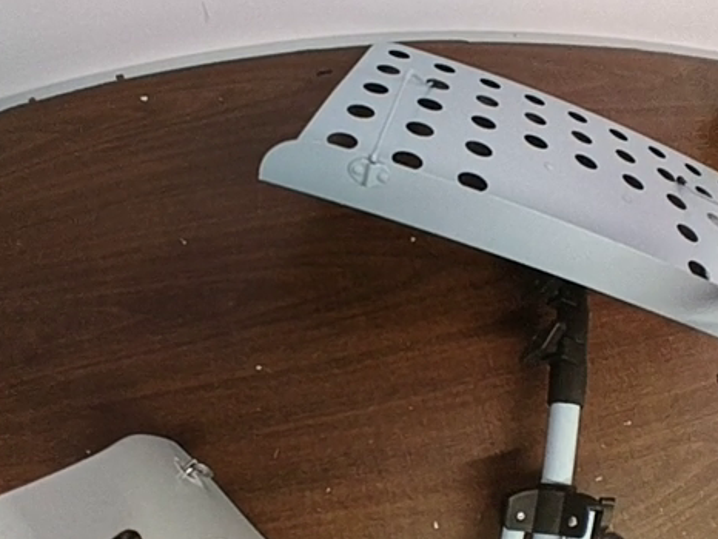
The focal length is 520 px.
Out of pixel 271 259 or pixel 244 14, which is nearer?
pixel 271 259

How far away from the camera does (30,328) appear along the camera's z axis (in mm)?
328

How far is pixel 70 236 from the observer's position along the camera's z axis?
0.36 meters

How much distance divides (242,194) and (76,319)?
0.511 ft

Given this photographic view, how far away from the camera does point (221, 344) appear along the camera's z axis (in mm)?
336

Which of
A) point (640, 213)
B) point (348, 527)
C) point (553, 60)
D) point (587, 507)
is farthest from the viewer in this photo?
point (553, 60)

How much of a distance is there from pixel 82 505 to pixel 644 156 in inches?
18.69

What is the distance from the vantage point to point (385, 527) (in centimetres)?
29.4

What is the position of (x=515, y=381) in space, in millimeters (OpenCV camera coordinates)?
(108, 76, 340)

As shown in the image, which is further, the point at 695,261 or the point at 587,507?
the point at 695,261

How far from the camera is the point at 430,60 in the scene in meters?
0.45

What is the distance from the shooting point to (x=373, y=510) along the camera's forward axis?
0.977ft

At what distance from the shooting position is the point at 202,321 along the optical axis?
0.34 metres

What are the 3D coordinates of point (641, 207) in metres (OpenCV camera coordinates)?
(0.209, -0.049, 0.345)

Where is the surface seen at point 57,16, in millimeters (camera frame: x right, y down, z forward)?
(-272, -234, 381)

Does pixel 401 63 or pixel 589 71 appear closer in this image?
pixel 401 63

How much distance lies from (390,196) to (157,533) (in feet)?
0.63

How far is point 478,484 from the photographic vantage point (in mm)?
309

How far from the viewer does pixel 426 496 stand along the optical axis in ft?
1.00

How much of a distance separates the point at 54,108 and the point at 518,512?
50.2 cm

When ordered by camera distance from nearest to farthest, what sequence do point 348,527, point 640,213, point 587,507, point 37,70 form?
point 587,507 → point 348,527 → point 640,213 → point 37,70

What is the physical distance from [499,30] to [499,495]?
0.46 meters

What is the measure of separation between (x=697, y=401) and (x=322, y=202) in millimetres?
336
